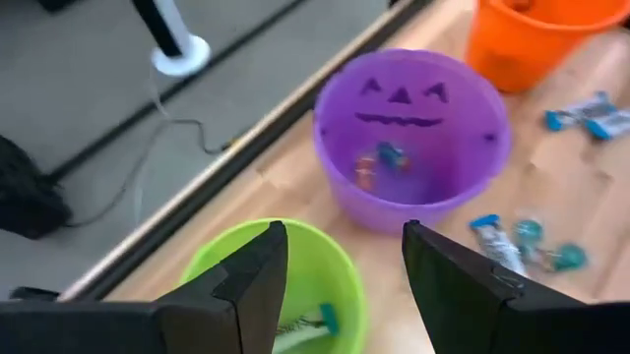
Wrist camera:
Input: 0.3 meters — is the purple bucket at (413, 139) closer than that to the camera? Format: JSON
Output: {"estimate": false}
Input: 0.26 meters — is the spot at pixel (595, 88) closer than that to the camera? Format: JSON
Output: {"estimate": false}
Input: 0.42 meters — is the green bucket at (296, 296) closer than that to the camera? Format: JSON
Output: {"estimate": true}
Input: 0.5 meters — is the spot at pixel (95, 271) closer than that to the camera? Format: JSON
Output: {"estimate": true}
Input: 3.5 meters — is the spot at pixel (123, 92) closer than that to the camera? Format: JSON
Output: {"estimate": true}
